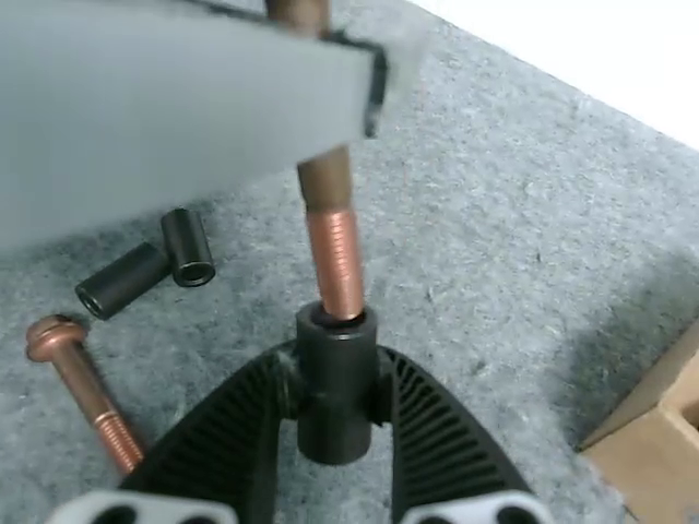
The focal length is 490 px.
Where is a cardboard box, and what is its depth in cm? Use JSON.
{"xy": [644, 450], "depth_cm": 17.5}
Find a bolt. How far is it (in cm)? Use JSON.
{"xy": [55, 337], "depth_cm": 18.0}
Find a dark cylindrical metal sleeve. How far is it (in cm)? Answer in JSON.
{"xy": [120, 283], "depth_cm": 20.1}
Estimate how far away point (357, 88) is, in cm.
6.9
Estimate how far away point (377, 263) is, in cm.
24.7
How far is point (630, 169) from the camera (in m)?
0.351
